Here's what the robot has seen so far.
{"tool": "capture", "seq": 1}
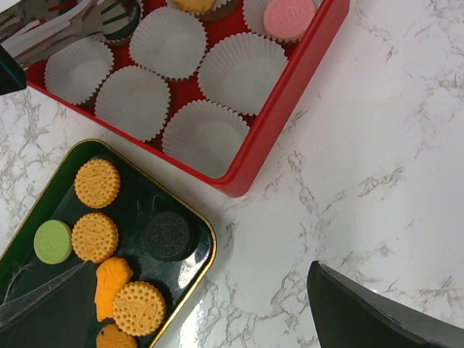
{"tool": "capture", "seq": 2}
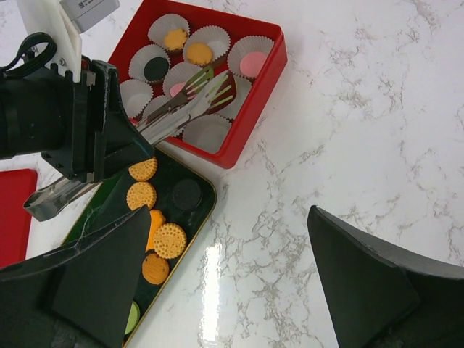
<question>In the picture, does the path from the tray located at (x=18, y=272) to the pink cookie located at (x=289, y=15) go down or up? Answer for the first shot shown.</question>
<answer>Up.</answer>
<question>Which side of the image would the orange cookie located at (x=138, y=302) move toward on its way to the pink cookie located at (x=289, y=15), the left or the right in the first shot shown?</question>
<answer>Right.</answer>
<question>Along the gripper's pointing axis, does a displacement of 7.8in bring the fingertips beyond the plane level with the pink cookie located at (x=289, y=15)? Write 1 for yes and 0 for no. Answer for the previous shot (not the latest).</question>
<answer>0</answer>
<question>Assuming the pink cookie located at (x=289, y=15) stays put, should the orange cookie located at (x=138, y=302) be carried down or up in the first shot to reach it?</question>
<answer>Up.</answer>
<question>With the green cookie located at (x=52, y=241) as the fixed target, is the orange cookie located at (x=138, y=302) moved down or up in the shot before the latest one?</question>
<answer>Up.</answer>
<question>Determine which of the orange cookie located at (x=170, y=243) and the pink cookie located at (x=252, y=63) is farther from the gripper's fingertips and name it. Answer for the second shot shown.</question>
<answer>The pink cookie.</answer>
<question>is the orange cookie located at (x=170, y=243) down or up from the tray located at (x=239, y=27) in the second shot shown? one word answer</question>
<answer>Down.</answer>
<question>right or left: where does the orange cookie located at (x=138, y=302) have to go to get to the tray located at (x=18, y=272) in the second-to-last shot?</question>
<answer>Left.</answer>
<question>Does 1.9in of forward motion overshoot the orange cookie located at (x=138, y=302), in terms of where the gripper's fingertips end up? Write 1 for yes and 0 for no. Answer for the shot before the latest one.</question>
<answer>0</answer>
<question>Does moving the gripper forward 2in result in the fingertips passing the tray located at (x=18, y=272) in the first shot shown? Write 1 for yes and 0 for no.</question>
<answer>0</answer>
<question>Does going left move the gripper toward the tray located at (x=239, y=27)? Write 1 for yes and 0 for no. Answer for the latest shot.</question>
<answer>0</answer>
